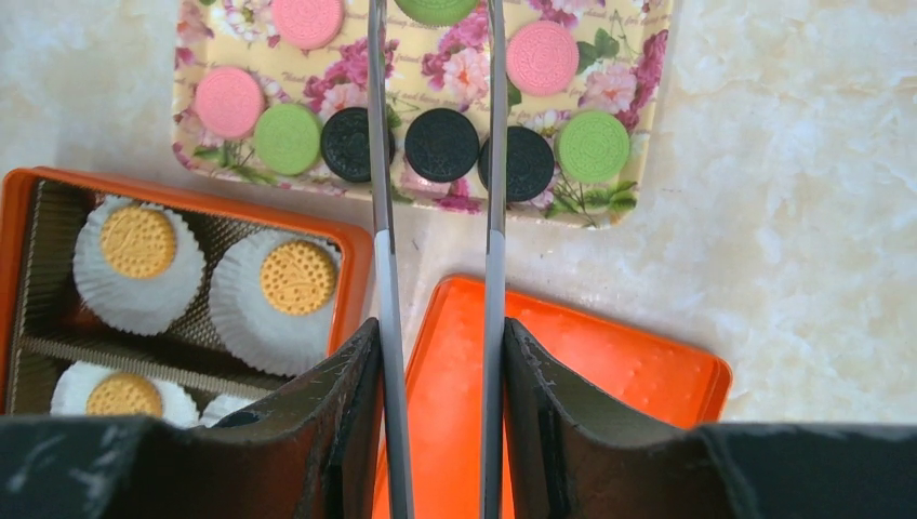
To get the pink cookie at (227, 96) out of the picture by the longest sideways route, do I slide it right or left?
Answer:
Right
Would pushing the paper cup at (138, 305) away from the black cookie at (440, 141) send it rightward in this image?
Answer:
No
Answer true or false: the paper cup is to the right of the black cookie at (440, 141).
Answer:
False
